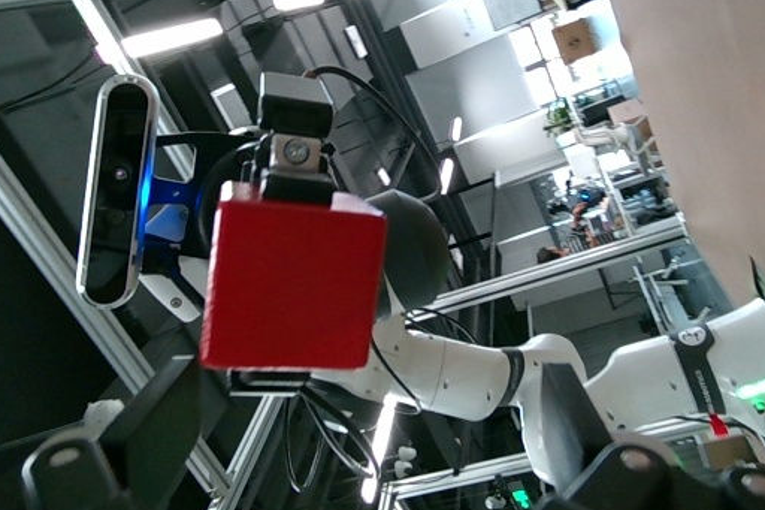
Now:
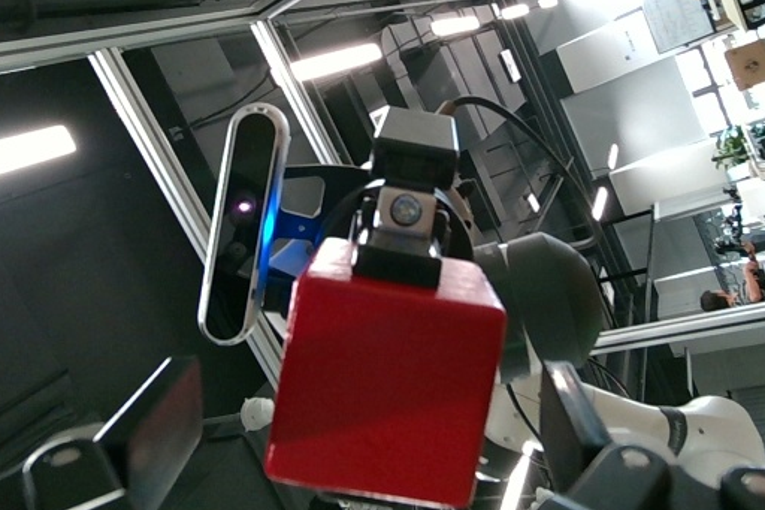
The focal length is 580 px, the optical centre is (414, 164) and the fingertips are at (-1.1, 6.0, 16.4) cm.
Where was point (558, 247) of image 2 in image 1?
[409, 201]
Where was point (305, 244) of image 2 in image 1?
[179, 208]
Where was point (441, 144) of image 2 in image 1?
[318, 99]
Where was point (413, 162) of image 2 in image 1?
[296, 114]
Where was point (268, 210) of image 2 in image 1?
[144, 175]
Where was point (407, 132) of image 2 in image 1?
[288, 90]
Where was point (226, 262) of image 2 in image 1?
[104, 228]
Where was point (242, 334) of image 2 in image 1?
[119, 297]
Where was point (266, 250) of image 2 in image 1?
[143, 215]
